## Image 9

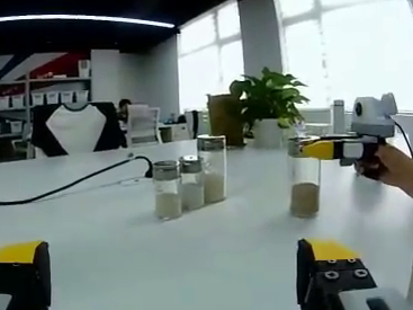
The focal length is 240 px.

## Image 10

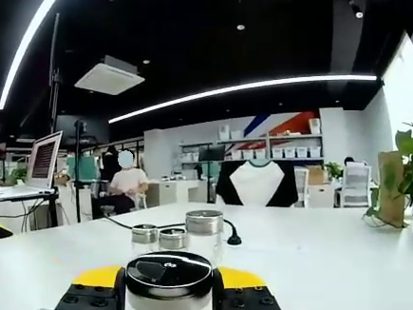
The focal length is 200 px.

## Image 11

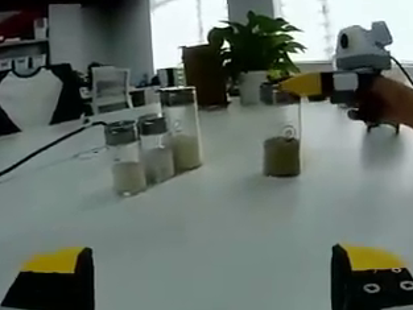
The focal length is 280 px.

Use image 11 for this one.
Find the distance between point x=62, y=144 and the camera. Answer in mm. 648
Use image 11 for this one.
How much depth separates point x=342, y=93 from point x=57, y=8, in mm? 3977
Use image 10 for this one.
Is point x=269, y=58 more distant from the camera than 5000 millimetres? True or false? false
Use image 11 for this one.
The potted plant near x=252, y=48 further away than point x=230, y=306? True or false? true
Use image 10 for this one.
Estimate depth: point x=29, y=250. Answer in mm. 287
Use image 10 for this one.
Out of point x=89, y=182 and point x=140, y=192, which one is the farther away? point x=140, y=192
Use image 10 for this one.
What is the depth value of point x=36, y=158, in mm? 699
